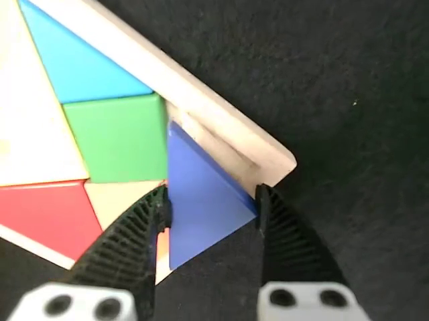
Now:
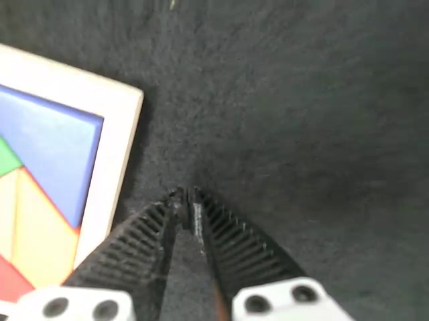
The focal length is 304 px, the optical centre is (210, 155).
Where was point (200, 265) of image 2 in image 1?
[256, 278]
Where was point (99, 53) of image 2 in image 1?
[272, 112]
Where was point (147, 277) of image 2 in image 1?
on the gripper
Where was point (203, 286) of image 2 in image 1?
[249, 293]
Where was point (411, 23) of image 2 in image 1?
out of view
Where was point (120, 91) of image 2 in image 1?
[279, 149]
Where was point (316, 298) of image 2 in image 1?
on the gripper
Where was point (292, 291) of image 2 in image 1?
on the gripper
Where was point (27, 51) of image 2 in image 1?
[211, 88]
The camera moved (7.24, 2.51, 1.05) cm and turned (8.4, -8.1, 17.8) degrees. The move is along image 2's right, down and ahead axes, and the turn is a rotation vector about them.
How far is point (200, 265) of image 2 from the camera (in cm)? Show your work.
Match in image 1: (256, 278)
Lens distortion: small
Without the rotation = (256, 278) rotated by (-8.4, 8.1, -17.8) degrees = (353, 310)
Disparity in x = 353 - 200 = 153 px
Pixels from centre = 353 - 210 = 143 px
Depth = (focal length * move right - pixels from centre * move ahead) / disparity = (304 * 7.24 - 143 * 1.05) / 153 = (2200.96 - 150.15) / 153 = 2050.81 / 153 = 13.4 cm
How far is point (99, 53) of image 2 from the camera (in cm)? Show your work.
Match in image 1: (272, 112)
Lens distortion: small
Without the rotation = (272, 112) rotated by (-8.4, 8.1, -17.8) degrees = (307, 132)
Disparity in x = 307 - 99 = 208 px
Pixels from centre = 307 - 210 = 97 px
Depth = (focal length * move right - pixels from centre * move ahead) / disparity = (304 * 7.24 - 97 * 1.05) / 208 = (2200.96 - 101.85) / 208 = 2099.11 / 208 = 10.1 cm
